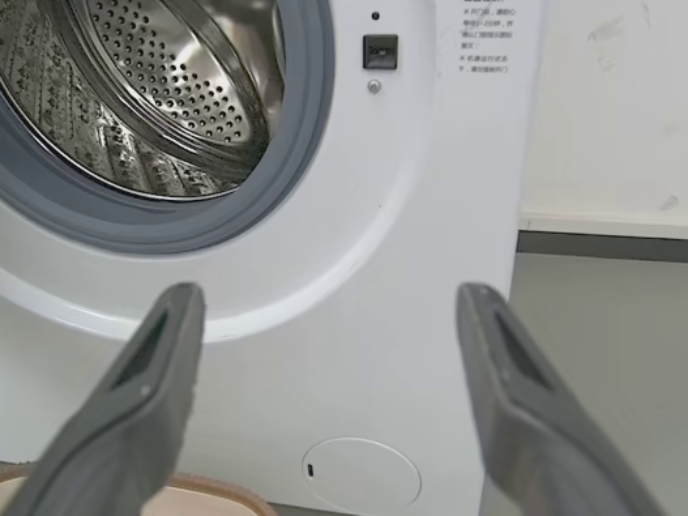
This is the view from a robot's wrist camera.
* **point (x=163, y=103) or point (x=482, y=182) farther away:** point (x=163, y=103)
* **estimated depth of point (x=513, y=417) (meters):** 0.083
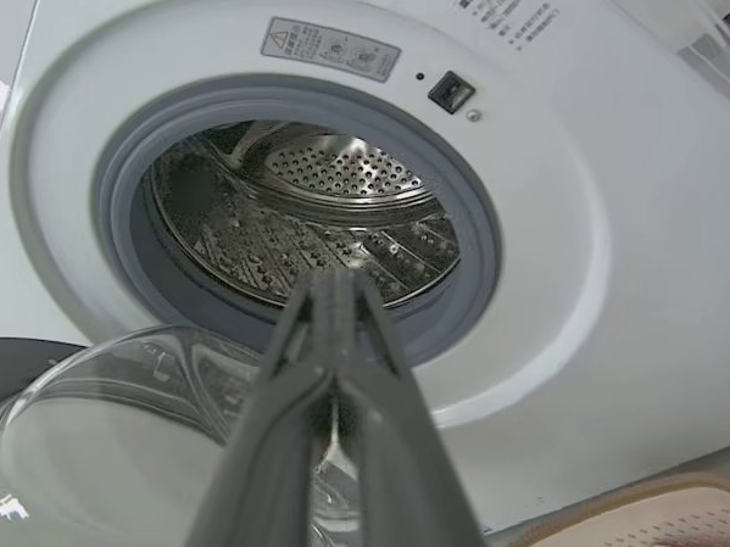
* **point (x=508, y=33) or point (x=658, y=243) farther away:** point (x=658, y=243)
* **estimated depth of point (x=540, y=112) (meters):** 0.381
